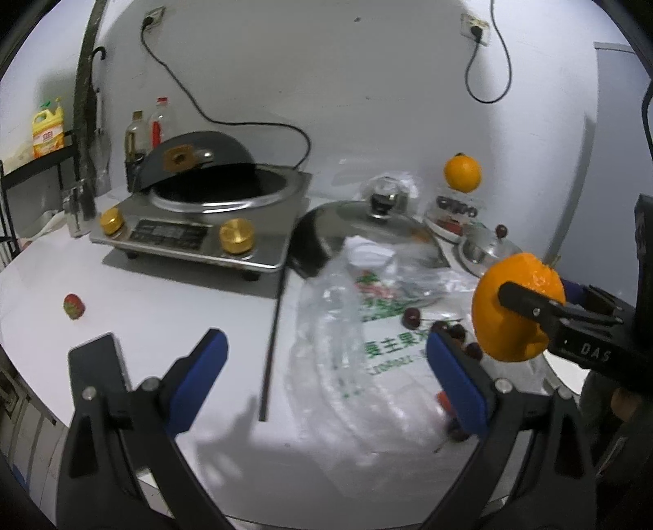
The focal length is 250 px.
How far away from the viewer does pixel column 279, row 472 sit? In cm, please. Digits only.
14.5

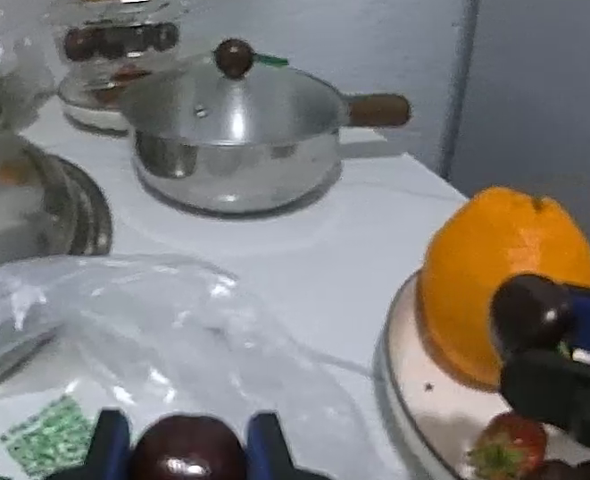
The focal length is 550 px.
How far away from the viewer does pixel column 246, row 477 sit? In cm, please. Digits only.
11.3

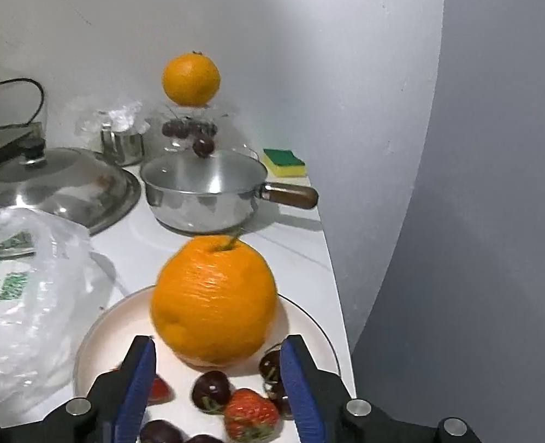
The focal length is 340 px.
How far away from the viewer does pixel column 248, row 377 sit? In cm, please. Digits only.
23.5

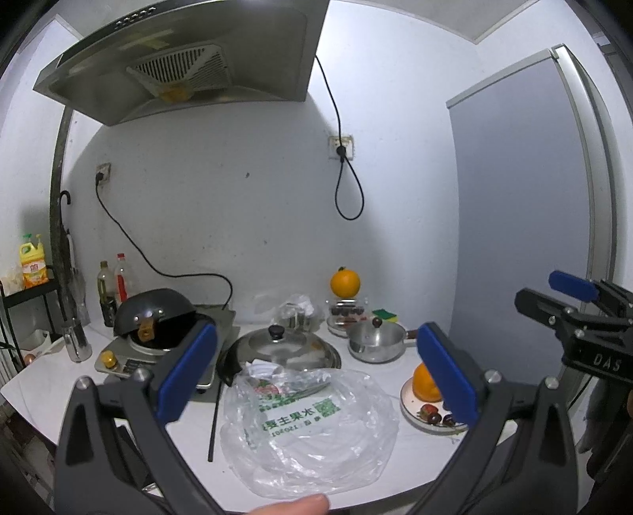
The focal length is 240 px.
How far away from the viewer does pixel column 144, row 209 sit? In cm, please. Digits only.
75.9

